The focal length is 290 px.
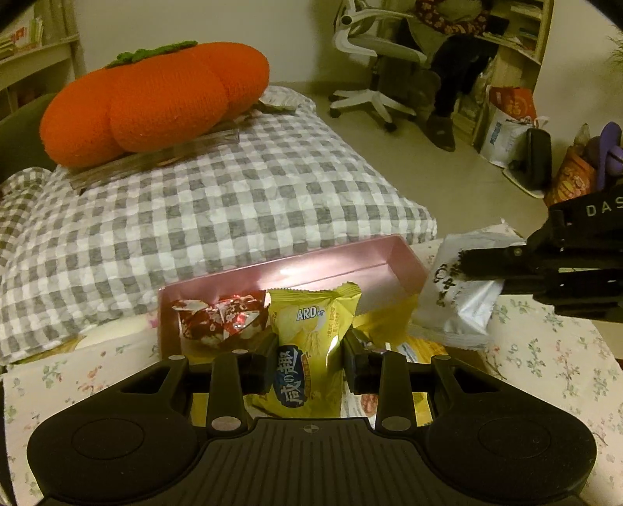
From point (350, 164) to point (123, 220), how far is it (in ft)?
0.911

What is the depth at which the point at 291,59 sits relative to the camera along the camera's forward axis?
1.631 meters

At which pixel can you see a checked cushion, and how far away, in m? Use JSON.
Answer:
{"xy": [217, 209], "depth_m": 0.279}

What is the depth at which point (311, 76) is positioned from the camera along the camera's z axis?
5.805ft

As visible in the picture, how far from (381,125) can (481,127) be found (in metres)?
0.609

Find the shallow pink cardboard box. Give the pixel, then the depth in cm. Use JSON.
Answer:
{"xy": [331, 265], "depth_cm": 30.5}

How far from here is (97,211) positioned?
0.261 metres

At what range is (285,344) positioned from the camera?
13.5 centimetres

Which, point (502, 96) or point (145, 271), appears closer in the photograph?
point (145, 271)

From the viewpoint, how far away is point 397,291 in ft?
1.006

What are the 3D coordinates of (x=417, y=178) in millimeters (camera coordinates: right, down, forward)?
(451, -389, 1148)

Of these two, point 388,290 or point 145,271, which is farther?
point 388,290

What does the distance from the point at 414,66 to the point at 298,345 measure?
164.3 cm

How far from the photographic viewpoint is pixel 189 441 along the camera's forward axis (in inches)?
1.98

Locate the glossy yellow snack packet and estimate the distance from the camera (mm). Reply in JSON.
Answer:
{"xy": [309, 350], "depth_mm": 131}

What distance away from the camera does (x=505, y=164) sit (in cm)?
128.9

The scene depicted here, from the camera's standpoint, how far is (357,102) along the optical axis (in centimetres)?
150.1

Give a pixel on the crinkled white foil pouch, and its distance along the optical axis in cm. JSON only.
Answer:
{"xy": [455, 307], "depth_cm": 15.4}

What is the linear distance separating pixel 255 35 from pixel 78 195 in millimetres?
1834

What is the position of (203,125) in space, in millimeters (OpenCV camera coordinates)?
(-125, -165, 289)

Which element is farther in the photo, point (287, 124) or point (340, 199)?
point (287, 124)
